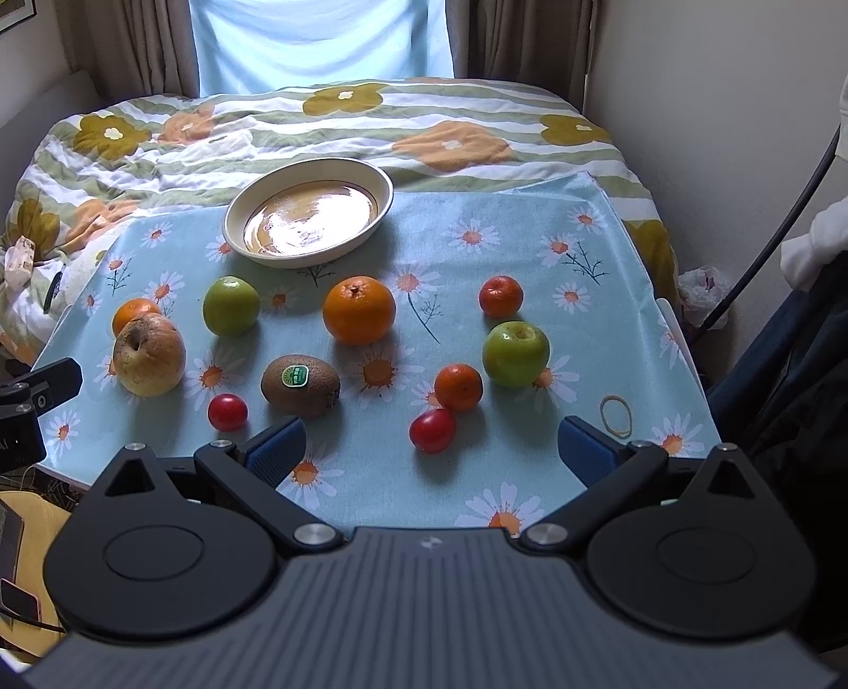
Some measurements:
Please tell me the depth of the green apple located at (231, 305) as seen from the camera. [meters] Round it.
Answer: approximately 0.31m
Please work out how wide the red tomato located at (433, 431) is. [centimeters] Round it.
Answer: approximately 4cm
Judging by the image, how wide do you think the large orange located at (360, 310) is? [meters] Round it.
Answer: approximately 0.06m
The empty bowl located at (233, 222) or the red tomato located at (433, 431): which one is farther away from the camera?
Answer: the empty bowl
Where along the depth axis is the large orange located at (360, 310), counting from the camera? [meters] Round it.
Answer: approximately 0.31m
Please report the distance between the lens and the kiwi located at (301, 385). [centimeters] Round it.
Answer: approximately 27cm
